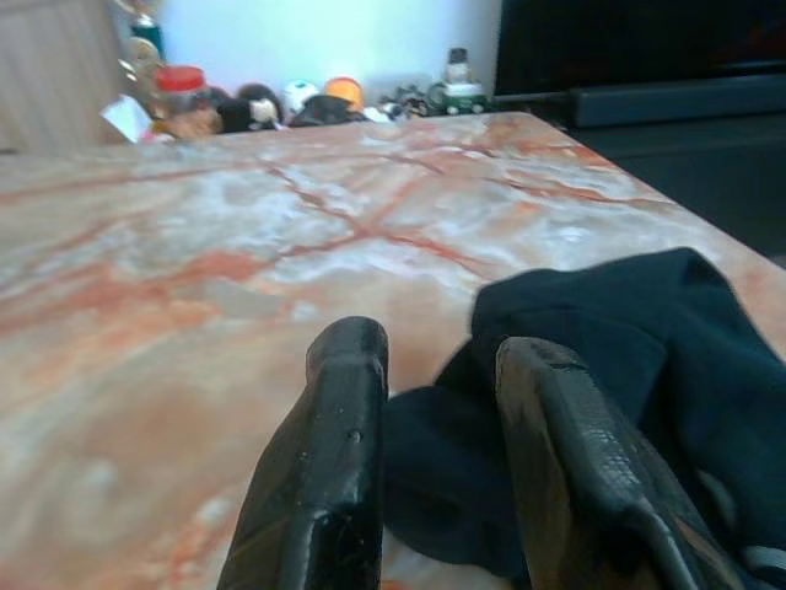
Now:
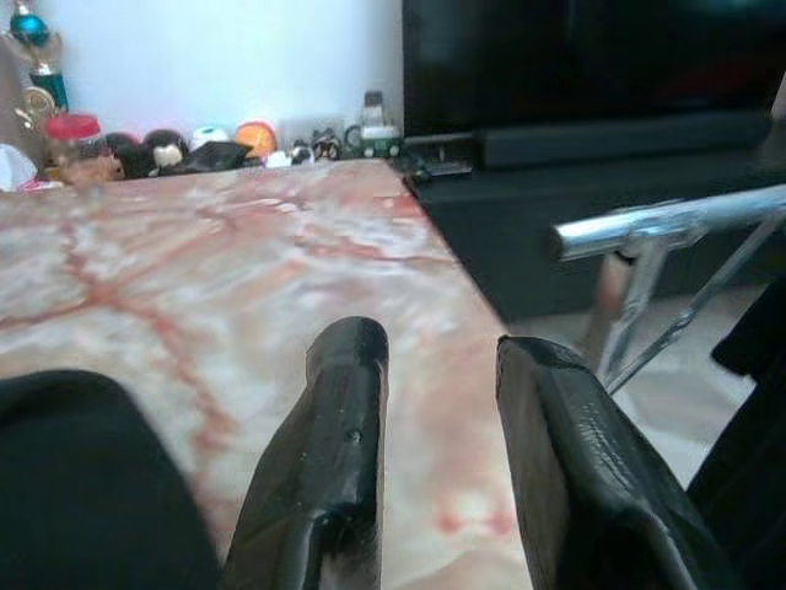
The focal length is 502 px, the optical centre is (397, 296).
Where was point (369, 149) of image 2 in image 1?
[452, 106]
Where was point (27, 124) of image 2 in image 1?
[131, 76]
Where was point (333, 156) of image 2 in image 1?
[424, 112]
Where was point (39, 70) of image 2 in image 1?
[140, 21]
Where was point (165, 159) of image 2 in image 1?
[260, 113]
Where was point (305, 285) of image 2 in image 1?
[553, 222]
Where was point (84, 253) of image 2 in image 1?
[315, 192]
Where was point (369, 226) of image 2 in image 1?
[569, 172]
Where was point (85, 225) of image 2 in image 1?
[288, 168]
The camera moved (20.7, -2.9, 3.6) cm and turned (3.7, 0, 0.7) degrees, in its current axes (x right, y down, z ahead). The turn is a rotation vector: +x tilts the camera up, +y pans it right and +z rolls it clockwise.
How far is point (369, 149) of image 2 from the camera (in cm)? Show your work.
Match in image 1: (452, 106)
Lens distortion: small
Corrected for the turn = (452, 106) rotated by (-3.7, 0, -0.7) degrees = (449, 142)
Disparity in x = 449 - 369 = 80 px
Pixels from centre = 449 - 397 = 52 px
Depth = (focal length · move right - pixels from centre · move ahead) / disparity = (502 · 20.7 - 52 · 3.6) / 80 = (10391.4 - 187.2) / 80 = 10204.2 / 80 = 127.6 cm
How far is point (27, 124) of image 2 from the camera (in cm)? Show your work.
Match in image 1: (131, 76)
Lens distortion: small
Corrected for the turn = (131, 76) rotated by (-3.7, 0, -0.7) degrees = (135, 117)
Disparity in x = 135 - 27 = 108 px
Pixels from centre = 135 - 397 = -262 px
Depth = (focal length · move right - pixels from centre · move ahead) / disparity = (502 · 20.7 - (-262) · 3.6) / 108 = (10391.4 - (-943.2)) / 108 = 11334.6 / 108 = 105.0 cm
